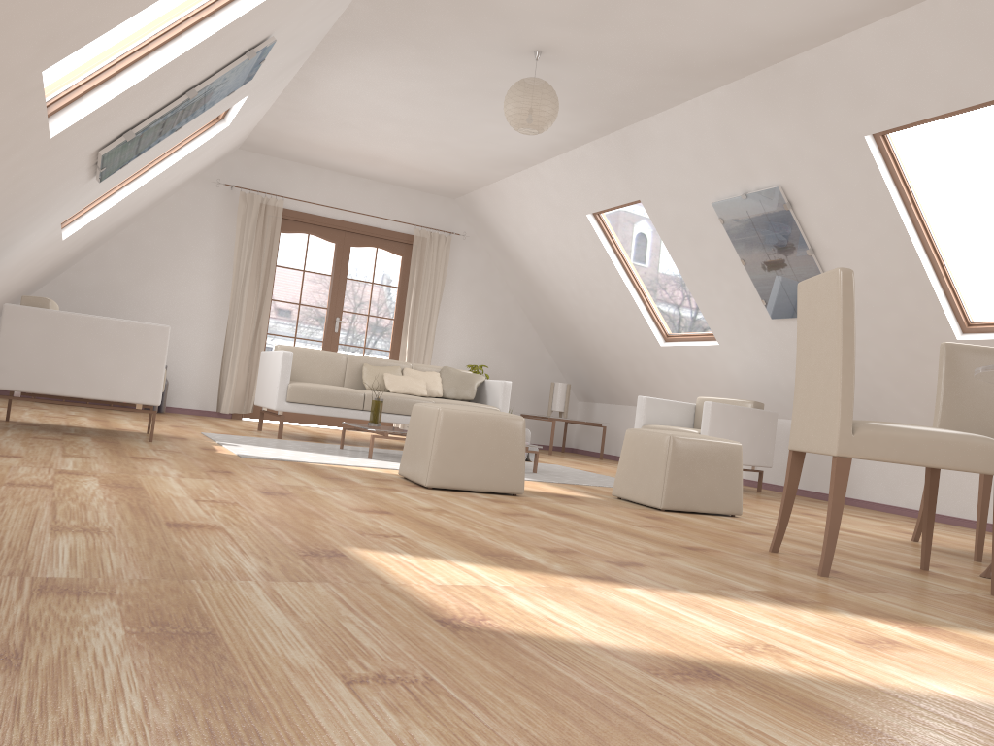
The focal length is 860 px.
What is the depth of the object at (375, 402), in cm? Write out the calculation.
Edge pixels: (375, 374), (375, 424)
Real size ≈ 33.3 cm
Size in pixels = 424 − 374 = 50 px
Depth = focal length × real size ÷ size in pixels = 860 × 33.3 ÷ 50 = 572.8 cm
